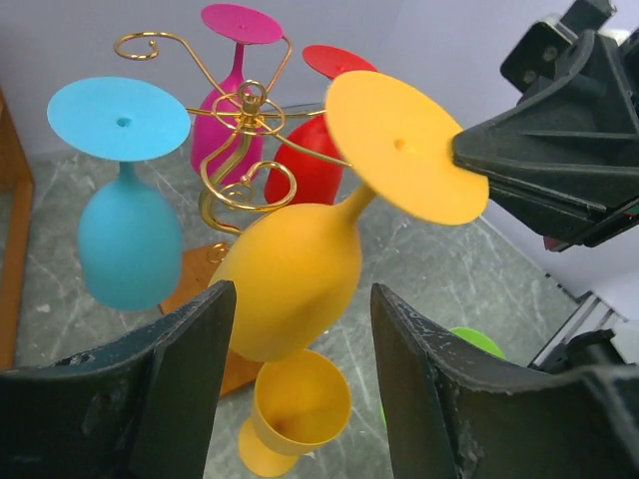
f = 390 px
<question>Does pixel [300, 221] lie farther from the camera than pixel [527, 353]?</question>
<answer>no</answer>
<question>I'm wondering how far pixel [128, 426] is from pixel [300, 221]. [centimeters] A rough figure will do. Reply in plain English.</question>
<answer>Roughly 13 centimetres.</answer>
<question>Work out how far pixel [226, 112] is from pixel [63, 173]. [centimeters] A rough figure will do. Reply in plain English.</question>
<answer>Around 47 centimetres.</answer>
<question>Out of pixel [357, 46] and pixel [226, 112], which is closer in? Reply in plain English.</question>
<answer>Pixel [226, 112], I think.</answer>
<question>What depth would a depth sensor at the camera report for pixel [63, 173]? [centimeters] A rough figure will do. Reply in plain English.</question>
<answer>Around 62 centimetres.</answer>
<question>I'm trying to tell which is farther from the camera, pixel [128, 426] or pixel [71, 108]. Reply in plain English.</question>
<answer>Pixel [71, 108] sits farther back.</answer>
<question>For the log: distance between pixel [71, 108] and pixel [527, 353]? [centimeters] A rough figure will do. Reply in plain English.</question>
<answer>It comes to 69 centimetres.</answer>
